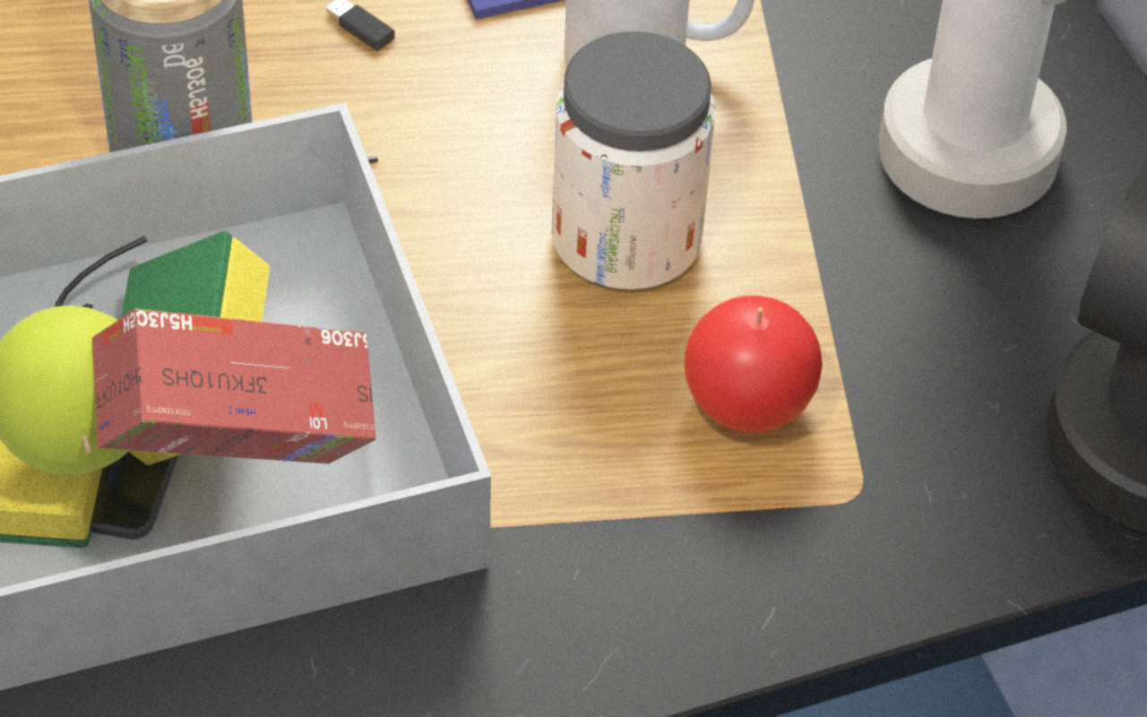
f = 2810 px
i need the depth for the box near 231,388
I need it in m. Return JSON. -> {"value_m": 1.30}
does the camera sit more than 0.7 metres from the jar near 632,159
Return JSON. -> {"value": true}
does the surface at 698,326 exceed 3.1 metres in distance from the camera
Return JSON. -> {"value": false}
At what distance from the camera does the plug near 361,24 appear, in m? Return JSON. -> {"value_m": 1.63}
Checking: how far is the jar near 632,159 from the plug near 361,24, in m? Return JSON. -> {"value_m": 0.26}
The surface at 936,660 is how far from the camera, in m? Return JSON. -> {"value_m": 1.40}
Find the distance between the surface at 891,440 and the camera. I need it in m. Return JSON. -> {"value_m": 1.46}
